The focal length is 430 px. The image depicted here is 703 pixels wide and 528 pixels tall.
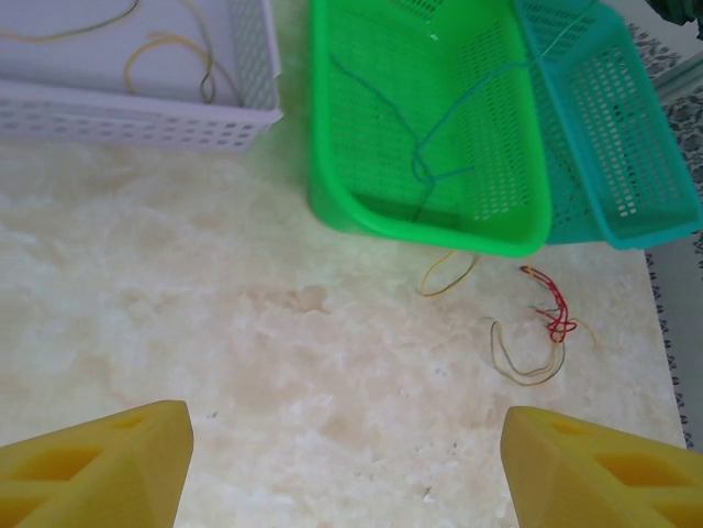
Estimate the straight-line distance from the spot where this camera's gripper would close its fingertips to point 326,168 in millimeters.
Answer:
257

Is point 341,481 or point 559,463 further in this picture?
point 341,481

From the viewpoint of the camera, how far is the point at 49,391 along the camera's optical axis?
0.953ft

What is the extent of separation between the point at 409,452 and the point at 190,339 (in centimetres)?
22.5

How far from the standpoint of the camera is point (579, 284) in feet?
1.947

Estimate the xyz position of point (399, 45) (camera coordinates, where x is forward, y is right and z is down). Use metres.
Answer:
(0.542, 0.069, -0.280)

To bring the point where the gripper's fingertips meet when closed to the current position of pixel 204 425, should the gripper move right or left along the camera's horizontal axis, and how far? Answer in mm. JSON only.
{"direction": "left", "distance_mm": 107}

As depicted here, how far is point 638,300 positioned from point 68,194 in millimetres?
743

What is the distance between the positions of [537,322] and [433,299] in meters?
0.163

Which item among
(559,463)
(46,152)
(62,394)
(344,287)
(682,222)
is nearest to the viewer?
(559,463)

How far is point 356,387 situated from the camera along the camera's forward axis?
397 mm

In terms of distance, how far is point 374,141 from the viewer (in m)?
0.481

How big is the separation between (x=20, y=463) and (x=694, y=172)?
0.935m

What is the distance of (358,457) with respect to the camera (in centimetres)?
38.0

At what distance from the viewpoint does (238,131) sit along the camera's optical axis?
35.5 centimetres

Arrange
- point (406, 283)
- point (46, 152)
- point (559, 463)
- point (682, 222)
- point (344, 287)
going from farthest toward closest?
1. point (682, 222)
2. point (406, 283)
3. point (344, 287)
4. point (46, 152)
5. point (559, 463)

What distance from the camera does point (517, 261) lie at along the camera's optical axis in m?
0.546

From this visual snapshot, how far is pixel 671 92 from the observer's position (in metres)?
0.760

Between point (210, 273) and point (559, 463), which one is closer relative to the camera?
point (559, 463)

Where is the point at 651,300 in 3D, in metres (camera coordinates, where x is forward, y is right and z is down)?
(0.669, 0.481, 0.052)

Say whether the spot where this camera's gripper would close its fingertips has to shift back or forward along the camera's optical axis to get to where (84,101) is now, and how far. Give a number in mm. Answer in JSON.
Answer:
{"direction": "forward", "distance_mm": 179}

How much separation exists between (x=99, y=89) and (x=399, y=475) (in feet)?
1.394

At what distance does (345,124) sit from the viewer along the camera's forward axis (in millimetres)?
468

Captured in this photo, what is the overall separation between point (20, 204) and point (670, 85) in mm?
966

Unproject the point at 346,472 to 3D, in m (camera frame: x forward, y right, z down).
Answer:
(0.371, 0.002, 0.176)

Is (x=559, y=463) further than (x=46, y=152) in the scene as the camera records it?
No

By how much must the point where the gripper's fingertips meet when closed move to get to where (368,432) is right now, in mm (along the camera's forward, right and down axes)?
(296, 21, 115)
